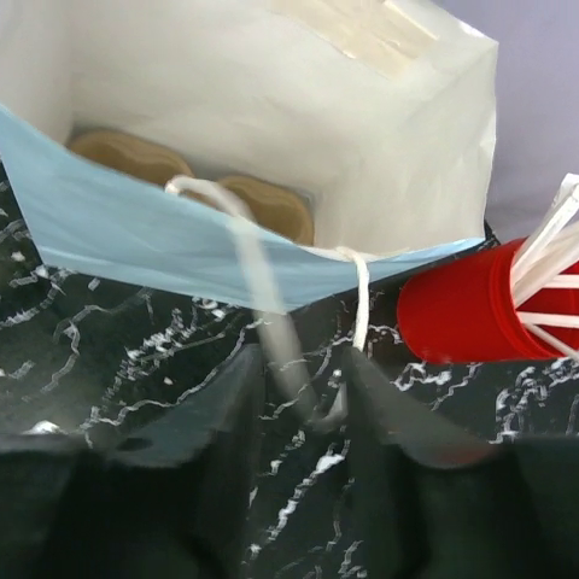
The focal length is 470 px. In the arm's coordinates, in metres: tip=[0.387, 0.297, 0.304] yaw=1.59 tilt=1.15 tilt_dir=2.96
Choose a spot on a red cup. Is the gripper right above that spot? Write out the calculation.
Red cup: at (456, 314)
Where the gripper would land: (170, 389)
Gap right in the picture ≈ 0.237 m
Gap up in the picture ≈ 0.065 m
Picture right, in the arm's axes = (cos(yaw), sin(yaw)) = (cos(1.59), sin(1.59)) = (-0.019, 1.000)
Picture up, in the arm's axes = (-sin(yaw), cos(yaw)) = (-1.000, -0.019)
Move = gap right · picture right + gap up · picture up = 0.237 · (-0.019, 1.000) + 0.065 · (-1.000, -0.019) = (-0.070, 0.236) m
New position = tip + move = (0.387, 0.297) + (-0.070, 0.236) = (0.317, 0.533) m
Distance to move = √((-0.070)² + 0.236²) = 0.246 m
Lined up (within 0.02 m)? 0.246 ≥ 0.02, so no
